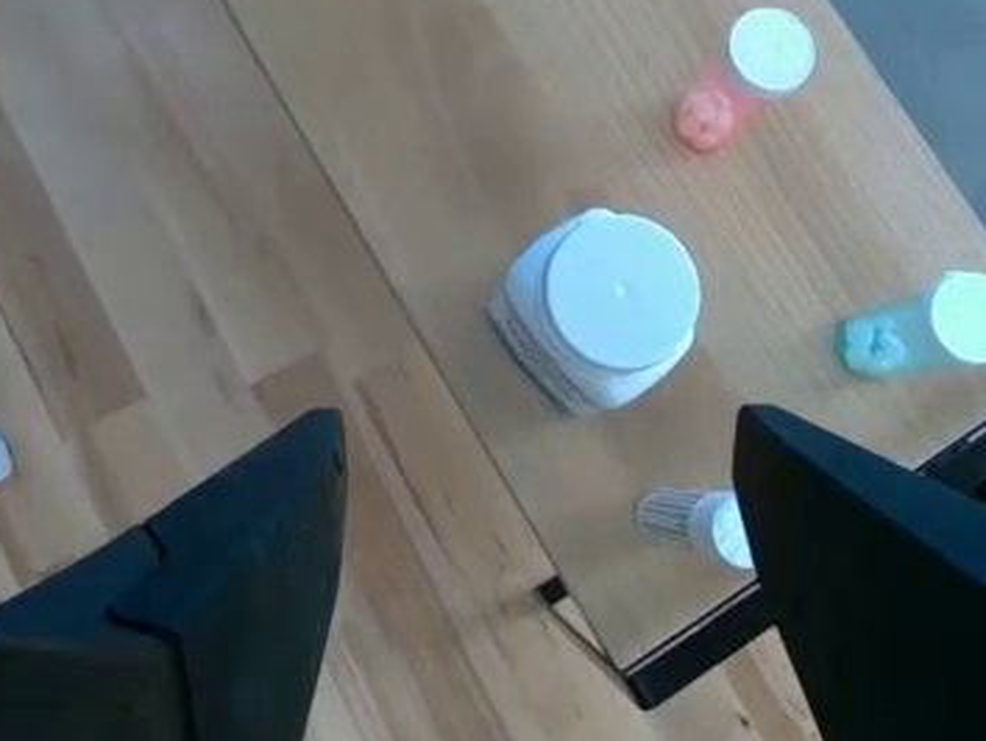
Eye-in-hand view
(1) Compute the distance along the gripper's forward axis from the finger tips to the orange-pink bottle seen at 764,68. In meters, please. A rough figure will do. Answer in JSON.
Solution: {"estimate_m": 0.17}
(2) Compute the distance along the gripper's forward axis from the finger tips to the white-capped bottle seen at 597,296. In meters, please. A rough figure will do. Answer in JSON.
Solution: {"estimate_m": 0.11}
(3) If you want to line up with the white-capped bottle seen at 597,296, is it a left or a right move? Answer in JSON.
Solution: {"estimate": "right"}
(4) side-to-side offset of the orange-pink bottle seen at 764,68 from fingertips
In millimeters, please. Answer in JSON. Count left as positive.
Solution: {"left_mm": -75}
